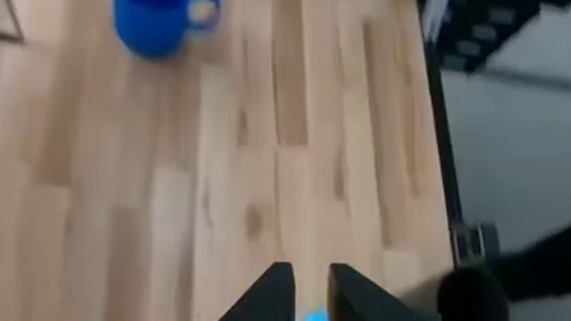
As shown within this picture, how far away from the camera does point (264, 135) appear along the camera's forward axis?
60.1cm

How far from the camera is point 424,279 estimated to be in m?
0.588

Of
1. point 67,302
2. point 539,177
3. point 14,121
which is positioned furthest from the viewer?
point 539,177

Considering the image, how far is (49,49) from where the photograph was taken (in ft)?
1.853

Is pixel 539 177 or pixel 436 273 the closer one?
pixel 436 273

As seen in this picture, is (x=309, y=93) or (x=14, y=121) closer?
(x=14, y=121)

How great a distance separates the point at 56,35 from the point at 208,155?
0.225 metres

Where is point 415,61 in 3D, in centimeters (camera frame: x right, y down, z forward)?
(18.5, -14.0, 71.8)

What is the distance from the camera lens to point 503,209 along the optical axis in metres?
1.608

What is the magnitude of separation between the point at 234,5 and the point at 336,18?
14.6 cm

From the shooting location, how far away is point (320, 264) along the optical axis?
0.557m

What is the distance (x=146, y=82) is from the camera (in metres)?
0.584

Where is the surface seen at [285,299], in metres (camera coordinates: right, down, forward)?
(0.000, 0.024, 0.084)

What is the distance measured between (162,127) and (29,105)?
14.4cm

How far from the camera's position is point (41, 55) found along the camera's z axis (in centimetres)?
55.9

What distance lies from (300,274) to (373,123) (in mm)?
229

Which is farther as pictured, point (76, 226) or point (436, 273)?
point (436, 273)

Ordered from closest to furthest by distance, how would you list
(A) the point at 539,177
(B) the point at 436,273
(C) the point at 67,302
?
(C) the point at 67,302
(B) the point at 436,273
(A) the point at 539,177

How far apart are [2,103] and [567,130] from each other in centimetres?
187.7

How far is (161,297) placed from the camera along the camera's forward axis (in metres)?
0.495

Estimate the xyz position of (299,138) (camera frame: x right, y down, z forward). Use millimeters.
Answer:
(16, -26, 613)

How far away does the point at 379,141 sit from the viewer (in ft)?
2.118

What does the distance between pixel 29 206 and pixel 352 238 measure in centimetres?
35.6
